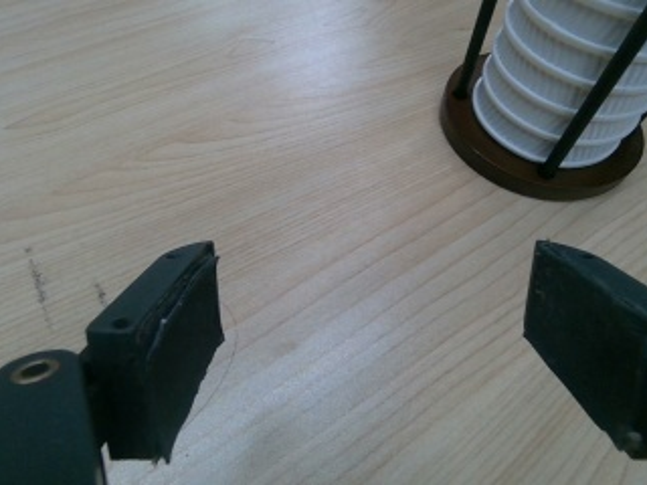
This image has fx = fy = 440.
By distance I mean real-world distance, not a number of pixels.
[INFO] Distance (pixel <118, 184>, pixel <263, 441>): 13.7 cm
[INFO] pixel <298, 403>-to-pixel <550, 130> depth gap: 3.8 cm
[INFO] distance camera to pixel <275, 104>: 24.6 cm
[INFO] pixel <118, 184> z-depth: 21.1 cm
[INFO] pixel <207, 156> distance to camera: 22.3 cm
